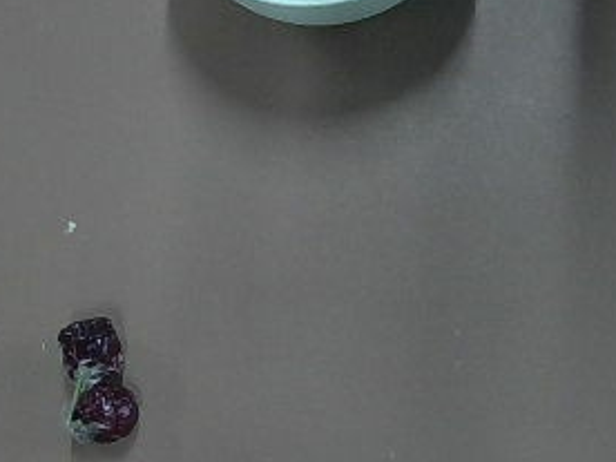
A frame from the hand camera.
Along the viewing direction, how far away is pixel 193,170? approx. 44.2 centimeters
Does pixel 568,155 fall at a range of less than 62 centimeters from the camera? yes
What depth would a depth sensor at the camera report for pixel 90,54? approx. 46.4 centimeters
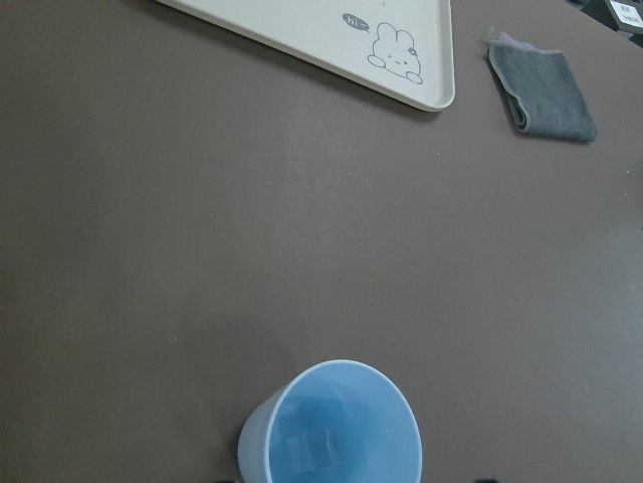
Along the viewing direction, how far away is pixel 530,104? approx. 49.1 centimeters
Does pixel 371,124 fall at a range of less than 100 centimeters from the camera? yes
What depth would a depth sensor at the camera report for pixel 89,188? approx. 28.0 centimeters
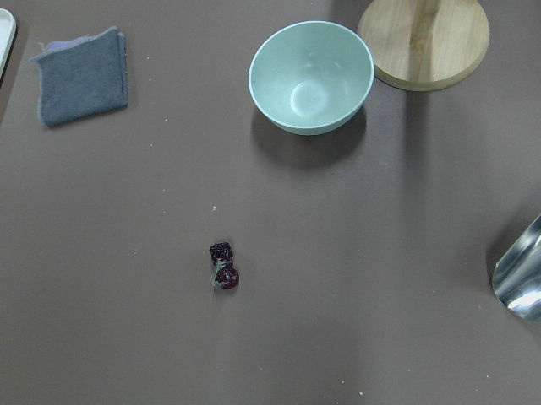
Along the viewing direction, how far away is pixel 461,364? approx. 36.7 centimeters
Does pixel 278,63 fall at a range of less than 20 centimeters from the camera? no
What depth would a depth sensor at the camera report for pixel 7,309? approx. 46.6 centimeters
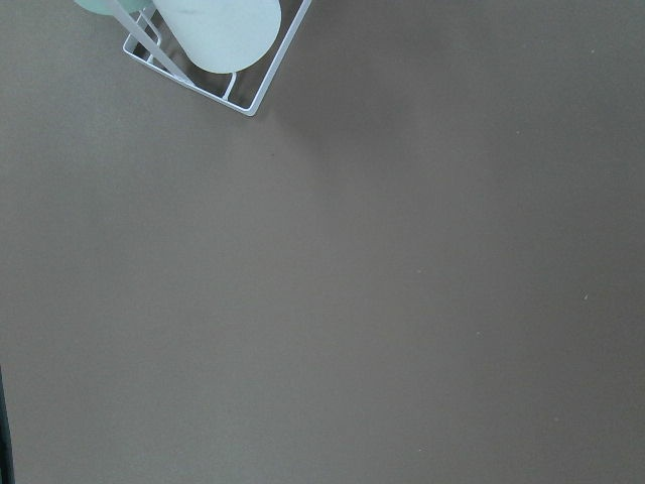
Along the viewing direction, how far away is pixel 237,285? approx. 40.8 centimeters
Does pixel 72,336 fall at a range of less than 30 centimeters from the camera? no
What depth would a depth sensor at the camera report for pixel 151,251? approx. 41.8 centimeters
